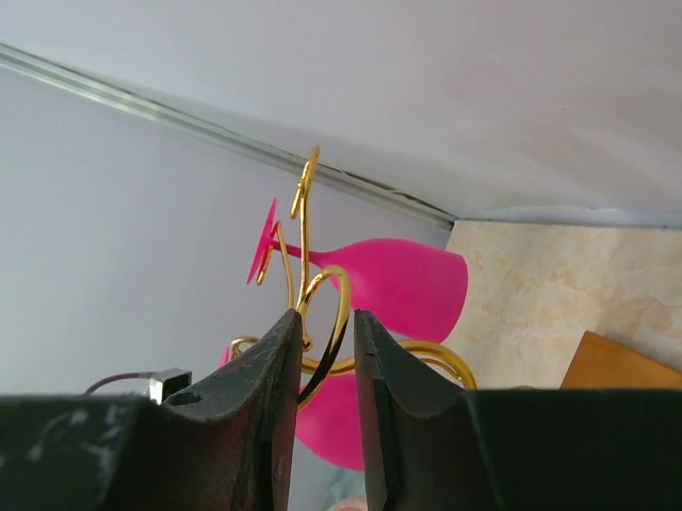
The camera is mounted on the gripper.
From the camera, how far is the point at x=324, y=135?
22.9 inches
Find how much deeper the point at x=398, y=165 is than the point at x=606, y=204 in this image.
6.9 inches
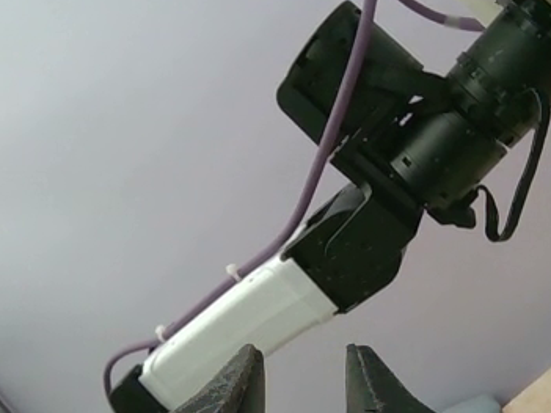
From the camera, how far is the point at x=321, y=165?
14.4 inches
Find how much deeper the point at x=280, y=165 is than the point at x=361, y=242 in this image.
19.0 inches
